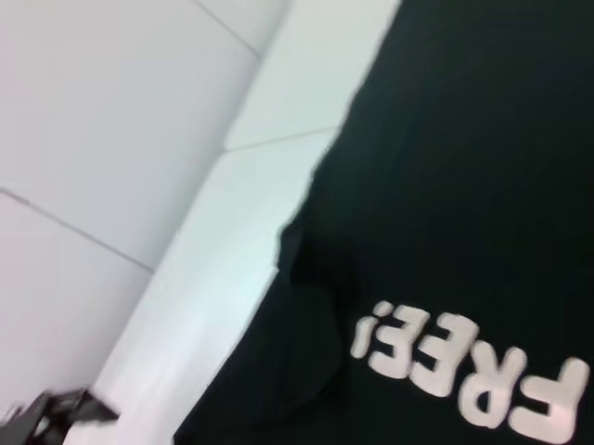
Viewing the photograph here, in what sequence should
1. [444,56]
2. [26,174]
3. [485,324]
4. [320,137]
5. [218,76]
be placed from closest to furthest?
[485,324]
[444,56]
[320,137]
[26,174]
[218,76]

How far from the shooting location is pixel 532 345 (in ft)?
1.068

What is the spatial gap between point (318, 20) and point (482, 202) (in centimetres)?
53.9

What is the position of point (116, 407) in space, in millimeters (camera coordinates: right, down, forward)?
(-227, 224, 691)

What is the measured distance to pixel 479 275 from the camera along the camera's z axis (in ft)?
1.246

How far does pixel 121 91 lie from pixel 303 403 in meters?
0.590

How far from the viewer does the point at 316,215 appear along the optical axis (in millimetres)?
570

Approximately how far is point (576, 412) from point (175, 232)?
698 mm

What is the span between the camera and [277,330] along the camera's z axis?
0.506 metres

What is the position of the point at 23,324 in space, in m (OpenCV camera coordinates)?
(-0.387, 0.139, 0.788)

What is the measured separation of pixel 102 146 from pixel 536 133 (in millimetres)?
628

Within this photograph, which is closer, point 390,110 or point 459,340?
point 459,340

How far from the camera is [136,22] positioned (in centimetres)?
84.5

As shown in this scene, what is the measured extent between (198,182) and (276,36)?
0.949 feet

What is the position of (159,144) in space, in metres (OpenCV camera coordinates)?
(-0.223, -0.124, 0.878)

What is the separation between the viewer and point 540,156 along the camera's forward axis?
1.293 ft

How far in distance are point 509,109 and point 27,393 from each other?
728mm

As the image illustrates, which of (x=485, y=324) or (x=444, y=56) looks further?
(x=444, y=56)

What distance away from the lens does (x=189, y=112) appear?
902 millimetres

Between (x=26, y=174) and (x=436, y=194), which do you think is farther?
(x=26, y=174)

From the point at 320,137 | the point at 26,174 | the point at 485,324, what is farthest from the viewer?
the point at 26,174

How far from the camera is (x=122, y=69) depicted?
0.838m

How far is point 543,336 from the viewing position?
32.4cm
